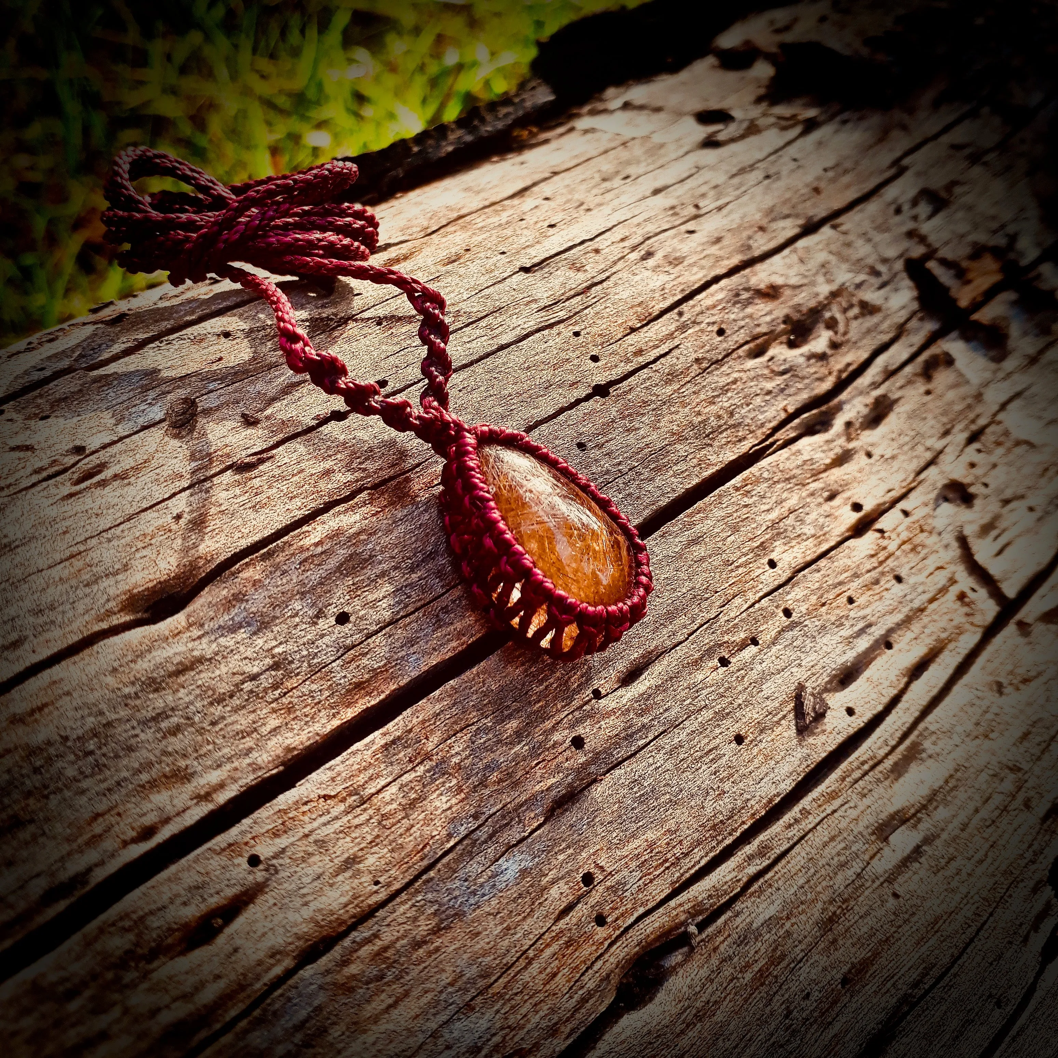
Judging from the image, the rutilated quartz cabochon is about 1.6 in long.
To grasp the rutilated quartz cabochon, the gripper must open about 1.0 in.
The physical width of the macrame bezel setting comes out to 1.0 in.
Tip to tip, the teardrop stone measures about 1.3 in.
